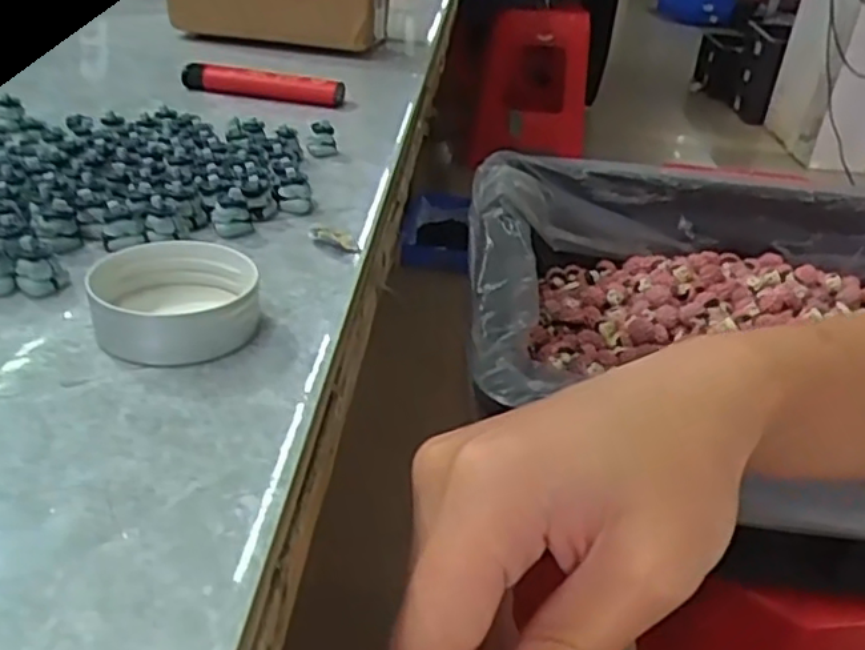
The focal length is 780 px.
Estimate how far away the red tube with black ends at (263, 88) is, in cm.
37.1
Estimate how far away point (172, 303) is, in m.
0.18
